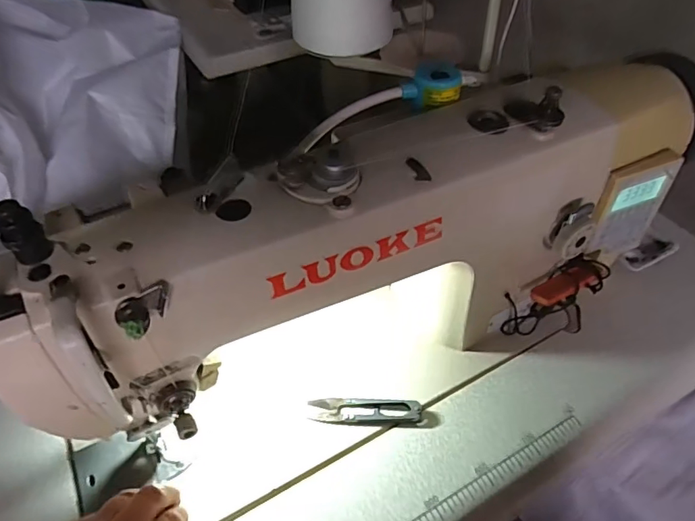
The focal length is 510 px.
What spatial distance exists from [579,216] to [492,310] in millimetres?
122

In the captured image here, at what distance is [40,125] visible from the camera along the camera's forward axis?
0.98m

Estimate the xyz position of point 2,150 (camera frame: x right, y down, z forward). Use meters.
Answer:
(-0.540, -0.173, 0.827)

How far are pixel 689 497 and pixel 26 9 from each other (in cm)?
146.8

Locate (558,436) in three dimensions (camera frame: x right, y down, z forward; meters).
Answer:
(0.185, 0.154, 0.433)

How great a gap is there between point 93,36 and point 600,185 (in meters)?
1.00

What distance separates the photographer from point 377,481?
41.4cm

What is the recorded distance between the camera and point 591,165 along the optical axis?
0.40 meters

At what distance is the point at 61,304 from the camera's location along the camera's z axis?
0.25 metres

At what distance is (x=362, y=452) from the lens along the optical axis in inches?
17.02

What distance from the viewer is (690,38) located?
70.9cm

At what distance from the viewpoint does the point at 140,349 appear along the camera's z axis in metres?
0.30

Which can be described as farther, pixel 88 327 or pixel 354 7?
pixel 354 7

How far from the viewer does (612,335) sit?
503 millimetres

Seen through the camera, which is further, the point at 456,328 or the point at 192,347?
the point at 456,328

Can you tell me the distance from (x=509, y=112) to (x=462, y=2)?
2.628 feet

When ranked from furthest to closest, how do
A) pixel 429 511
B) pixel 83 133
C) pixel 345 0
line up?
pixel 83 133
pixel 345 0
pixel 429 511

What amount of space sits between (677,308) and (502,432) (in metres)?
0.26

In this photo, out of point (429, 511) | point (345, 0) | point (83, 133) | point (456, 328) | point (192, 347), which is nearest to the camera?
point (192, 347)

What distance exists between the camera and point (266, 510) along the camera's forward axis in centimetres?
40.4

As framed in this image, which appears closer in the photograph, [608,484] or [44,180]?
[608,484]

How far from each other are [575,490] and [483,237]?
420 millimetres

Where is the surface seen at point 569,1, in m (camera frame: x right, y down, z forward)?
(0.403, -0.471, 0.895)
